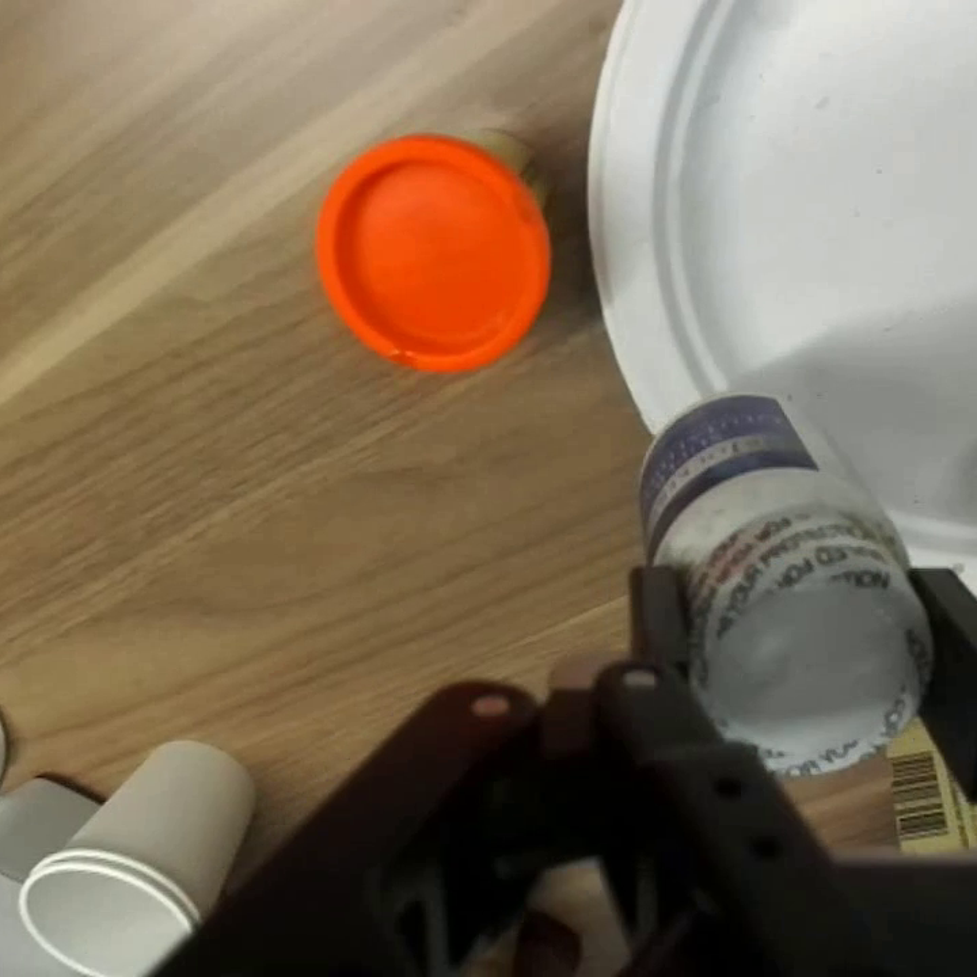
Any idea how wide the orange lid at pixel (x=432, y=239) is? -> 5.1 centimetres
